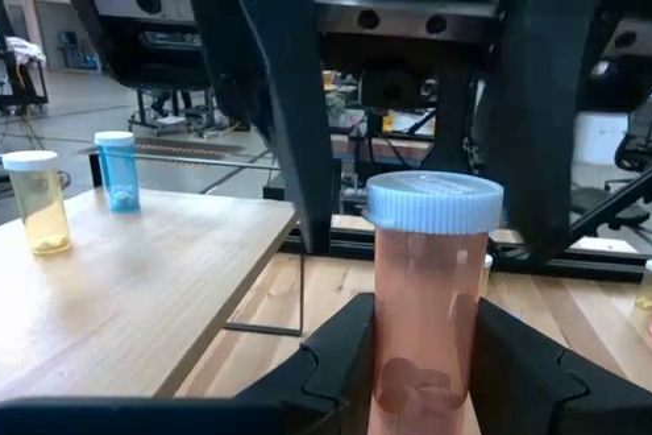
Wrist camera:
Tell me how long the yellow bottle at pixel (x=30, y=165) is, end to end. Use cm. 6.4 cm.
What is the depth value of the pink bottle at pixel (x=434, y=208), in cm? 8.0 cm.
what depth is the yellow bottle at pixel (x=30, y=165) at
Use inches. 9.9 in.
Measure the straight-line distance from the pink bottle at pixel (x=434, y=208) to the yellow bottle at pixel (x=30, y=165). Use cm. 28.3 cm.
